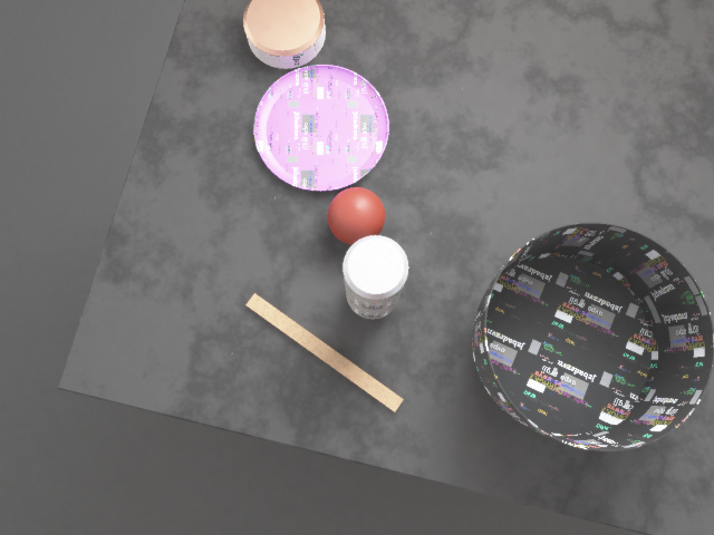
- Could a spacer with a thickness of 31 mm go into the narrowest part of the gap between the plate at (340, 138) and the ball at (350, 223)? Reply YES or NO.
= NO
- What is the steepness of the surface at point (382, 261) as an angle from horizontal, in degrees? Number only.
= 0
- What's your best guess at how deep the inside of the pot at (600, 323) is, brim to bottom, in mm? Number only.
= 100
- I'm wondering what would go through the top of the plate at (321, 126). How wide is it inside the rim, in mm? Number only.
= 139
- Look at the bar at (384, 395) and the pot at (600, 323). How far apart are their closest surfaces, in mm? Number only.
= 77
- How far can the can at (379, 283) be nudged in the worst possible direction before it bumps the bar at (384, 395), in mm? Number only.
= 42
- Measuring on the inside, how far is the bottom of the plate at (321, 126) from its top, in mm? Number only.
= 8
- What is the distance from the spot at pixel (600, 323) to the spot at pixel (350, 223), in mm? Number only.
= 266
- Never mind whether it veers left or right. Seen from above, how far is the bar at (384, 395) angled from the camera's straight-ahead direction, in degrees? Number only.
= 54
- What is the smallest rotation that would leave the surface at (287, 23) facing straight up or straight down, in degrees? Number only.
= 0
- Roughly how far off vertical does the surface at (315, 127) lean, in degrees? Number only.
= 90
